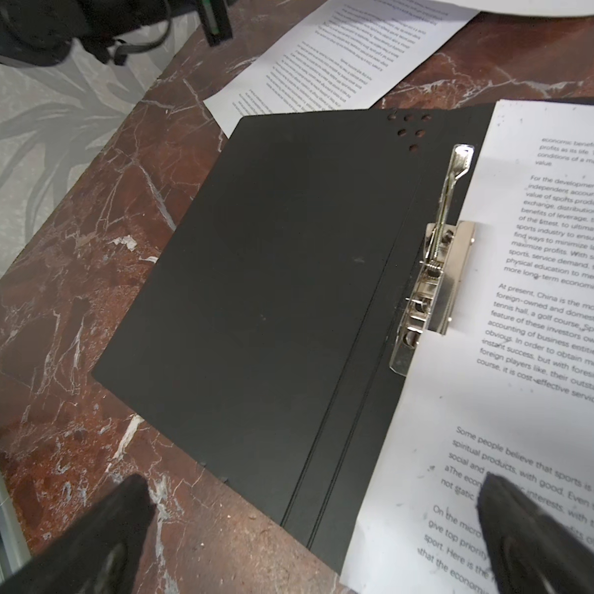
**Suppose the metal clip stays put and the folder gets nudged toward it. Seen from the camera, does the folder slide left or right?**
Right

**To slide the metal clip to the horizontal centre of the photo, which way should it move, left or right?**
Left

